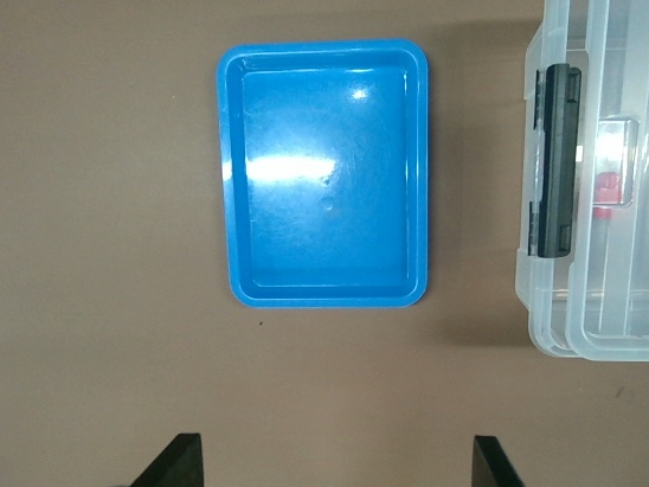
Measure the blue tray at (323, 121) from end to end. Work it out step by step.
True span ≈ 32.8 cm
Endpoints: (322, 43), (322, 306)
Span in the image = 306 - 43 = 263 px
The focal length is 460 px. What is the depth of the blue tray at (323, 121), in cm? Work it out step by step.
Distance from the camera = focal length × true span / span in the image = 460 × 32.8 / 263 = 57.4 cm
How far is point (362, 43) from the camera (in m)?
0.552
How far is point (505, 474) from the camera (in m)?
0.122
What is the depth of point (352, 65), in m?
0.579
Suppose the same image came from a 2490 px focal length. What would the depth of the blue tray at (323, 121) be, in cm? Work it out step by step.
Distance from the camera = focal length × true span / span in the image = 2490 × 32.8 / 263 = 310.5 cm
